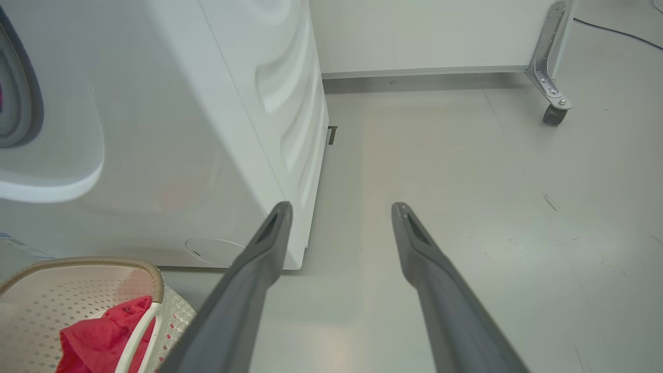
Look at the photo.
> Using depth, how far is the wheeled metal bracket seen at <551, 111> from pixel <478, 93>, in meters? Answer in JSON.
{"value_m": 0.193}
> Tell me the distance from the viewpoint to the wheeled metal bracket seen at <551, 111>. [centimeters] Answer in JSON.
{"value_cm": 57.8}
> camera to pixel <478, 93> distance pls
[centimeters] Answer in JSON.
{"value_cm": 72.2}
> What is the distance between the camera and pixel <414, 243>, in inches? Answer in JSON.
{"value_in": 3.3}
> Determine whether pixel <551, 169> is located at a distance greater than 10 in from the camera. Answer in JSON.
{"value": true}
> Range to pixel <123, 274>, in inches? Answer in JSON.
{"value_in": 13.3}
